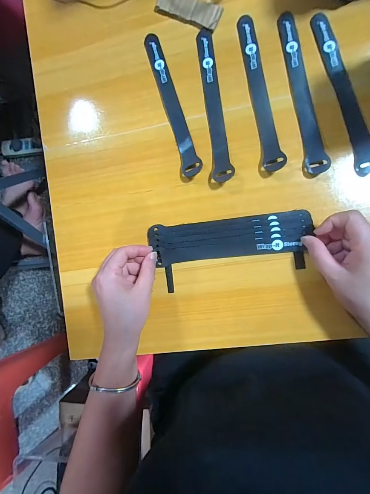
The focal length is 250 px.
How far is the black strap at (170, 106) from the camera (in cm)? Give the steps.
Endpoints: (153, 33), (193, 176)
Real span ≈ 20.0 cm
Span in pixels = √((193 − 153)² + (176 − 33)²) = 148 px
Distance = focal length × real span ÷ span in pixels = 250 × 20.0 ÷ 148 = 33.8 cm
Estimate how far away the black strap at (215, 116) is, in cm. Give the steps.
Endpoints: (207, 30), (223, 182)
Real span ≈ 19.9 cm
Span in pixels = √((223 − 207)² + (182 − 30)²) = 153 px
Distance = focal length × real span ÷ span in pixels = 250 × 19.9 ÷ 153 = 32.5 cm
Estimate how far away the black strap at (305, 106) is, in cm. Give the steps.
Endpoints: (289, 12), (318, 174)
Real span ≈ 20.6 cm
Span in pixels = √((318 − 289)² + (174 − 12)²) = 165 px
Distance = focal length × real span ÷ span in pixels = 250 × 20.6 ÷ 165 = 31.2 cm
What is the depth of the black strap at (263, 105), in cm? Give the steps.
Endpoints: (247, 15), (275, 171)
Real span ≈ 20.1 cm
Span in pixels = √((275 − 247)² + (171 − 15)²) = 158 px
Distance = focal length × real span ÷ span in pixels = 250 × 20.1 ÷ 158 = 31.8 cm
